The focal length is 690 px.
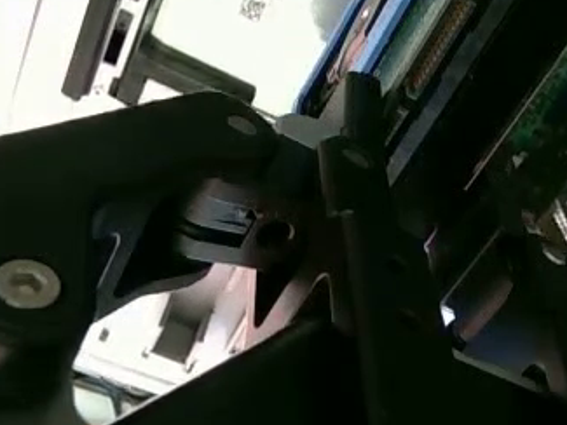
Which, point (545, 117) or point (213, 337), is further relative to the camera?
point (213, 337)

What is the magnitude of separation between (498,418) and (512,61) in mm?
70

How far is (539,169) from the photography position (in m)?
0.440

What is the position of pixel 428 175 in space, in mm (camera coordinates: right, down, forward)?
(29, -8, 136)

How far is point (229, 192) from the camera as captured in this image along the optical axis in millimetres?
105

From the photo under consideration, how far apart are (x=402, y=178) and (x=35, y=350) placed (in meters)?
0.084

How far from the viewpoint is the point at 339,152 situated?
0.375ft

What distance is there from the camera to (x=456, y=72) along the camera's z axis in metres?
0.128

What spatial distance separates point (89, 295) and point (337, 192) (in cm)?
4.2

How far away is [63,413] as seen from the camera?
0.243ft

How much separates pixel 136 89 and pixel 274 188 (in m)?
0.222

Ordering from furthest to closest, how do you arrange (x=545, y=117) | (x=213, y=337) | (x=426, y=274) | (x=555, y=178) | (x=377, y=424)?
(x=213, y=337), (x=545, y=117), (x=555, y=178), (x=426, y=274), (x=377, y=424)

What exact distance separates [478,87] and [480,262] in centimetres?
3.3

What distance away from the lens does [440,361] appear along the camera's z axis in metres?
0.079

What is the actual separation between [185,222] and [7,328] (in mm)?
42

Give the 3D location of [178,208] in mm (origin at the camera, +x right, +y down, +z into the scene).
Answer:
(-15, -1, 105)

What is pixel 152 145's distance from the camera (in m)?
0.099

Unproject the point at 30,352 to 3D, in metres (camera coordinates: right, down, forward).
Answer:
(-0.024, 0.013, 0.069)

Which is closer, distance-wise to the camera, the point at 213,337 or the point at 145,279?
the point at 145,279

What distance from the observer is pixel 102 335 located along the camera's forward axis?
635 mm

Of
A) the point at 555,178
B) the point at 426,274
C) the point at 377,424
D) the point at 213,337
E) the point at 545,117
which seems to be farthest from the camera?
the point at 213,337

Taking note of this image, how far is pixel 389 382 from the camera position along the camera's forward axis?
2.89 inches

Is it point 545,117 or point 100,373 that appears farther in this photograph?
point 100,373
